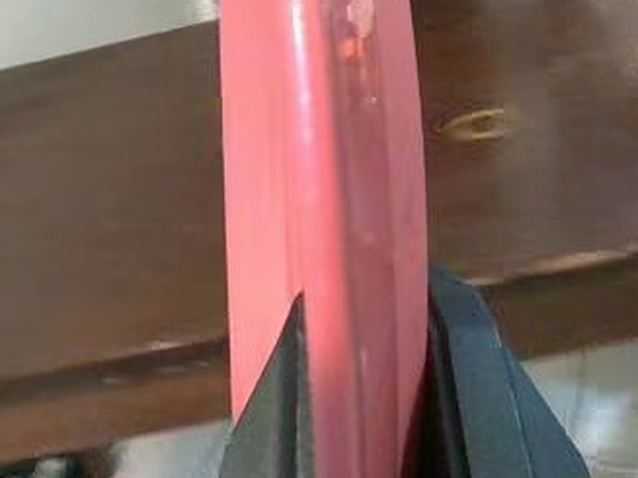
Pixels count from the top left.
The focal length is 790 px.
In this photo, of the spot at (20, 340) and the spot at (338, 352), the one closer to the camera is the spot at (338, 352).
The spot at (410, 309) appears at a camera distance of eight centimetres.
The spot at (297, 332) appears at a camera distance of eight centimetres.
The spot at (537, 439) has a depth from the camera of eight centimetres.
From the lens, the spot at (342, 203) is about seven centimetres away.
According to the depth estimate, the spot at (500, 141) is fifty-two centimetres from the camera.
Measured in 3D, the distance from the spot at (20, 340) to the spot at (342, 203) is forty-two centimetres.
